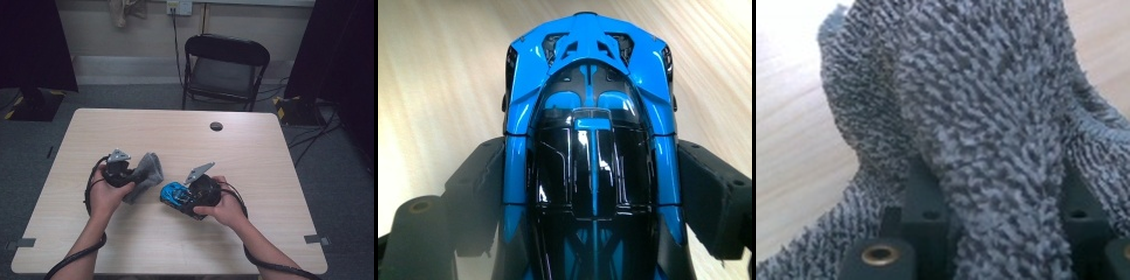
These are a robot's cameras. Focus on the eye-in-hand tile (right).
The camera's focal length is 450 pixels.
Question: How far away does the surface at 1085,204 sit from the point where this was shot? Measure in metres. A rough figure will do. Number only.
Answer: 0.08

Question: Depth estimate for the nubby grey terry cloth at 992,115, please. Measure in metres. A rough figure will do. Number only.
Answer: 0.08

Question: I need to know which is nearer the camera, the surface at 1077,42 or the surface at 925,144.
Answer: surface at 925,144

